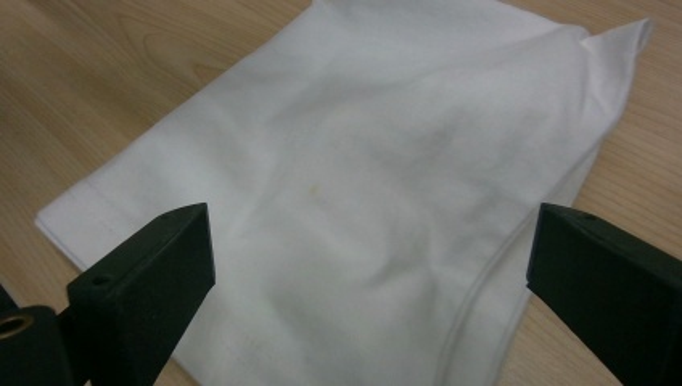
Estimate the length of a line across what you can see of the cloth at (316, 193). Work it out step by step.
Physical size ~ 23.2 cm
Opposite edges: (63, 193), (576, 193)
Size in pixels = 576 - 63 = 513 px
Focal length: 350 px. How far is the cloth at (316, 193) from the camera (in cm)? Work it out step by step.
Distance = focal length * physical size / size in pixels = 350 * 23.2 / 513 = 15.8 cm
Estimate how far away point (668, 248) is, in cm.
14.6
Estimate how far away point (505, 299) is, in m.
0.136
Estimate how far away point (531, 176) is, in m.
0.162
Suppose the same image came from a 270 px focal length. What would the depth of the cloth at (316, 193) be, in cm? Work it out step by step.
Distance = focal length * physical size / size in pixels = 270 * 23.2 / 513 = 12.2 cm
